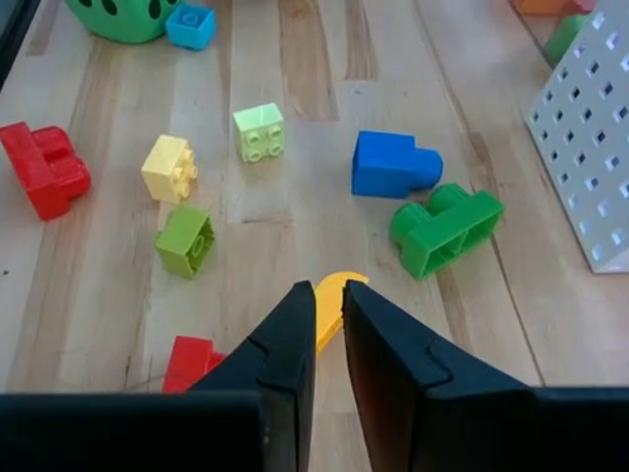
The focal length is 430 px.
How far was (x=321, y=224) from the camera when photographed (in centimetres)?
28.8

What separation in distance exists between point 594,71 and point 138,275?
12.39 inches

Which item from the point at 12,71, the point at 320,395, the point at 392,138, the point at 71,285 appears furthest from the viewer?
the point at 12,71

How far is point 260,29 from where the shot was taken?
0.397 m

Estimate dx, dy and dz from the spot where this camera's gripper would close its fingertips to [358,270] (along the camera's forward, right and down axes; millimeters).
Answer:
(163, 21, 4)

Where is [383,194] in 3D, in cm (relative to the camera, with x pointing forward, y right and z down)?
(30.0, 4.7, -2.9)

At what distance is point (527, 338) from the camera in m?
0.256

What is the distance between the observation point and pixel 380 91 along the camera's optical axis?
361 millimetres

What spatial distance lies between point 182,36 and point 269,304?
0.254 m

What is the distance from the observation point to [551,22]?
427 mm

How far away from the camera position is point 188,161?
0.281m

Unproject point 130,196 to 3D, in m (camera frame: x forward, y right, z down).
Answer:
(0.290, -0.128, -0.028)

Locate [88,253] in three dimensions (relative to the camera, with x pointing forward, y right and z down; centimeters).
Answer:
(26.6, -14.4, 1.1)

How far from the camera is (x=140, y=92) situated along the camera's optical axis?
34.4 cm

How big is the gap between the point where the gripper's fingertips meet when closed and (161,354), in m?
0.164

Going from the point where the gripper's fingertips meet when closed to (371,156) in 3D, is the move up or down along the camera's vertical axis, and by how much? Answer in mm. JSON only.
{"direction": "up", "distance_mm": 70}

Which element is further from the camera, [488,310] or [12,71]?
[12,71]

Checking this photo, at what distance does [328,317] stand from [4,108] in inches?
12.14

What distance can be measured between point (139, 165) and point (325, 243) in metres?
0.147

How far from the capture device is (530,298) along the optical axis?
0.270 meters

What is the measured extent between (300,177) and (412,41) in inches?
7.69

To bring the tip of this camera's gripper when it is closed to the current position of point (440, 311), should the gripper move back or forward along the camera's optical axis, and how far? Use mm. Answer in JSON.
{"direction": "forward", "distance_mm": 152}

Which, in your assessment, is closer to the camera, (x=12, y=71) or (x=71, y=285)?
(x=71, y=285)

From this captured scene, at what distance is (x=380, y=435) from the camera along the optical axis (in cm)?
7.8

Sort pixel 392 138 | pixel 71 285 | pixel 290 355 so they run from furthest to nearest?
pixel 392 138, pixel 71 285, pixel 290 355

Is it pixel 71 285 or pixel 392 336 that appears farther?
pixel 71 285

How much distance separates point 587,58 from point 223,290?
0.275m
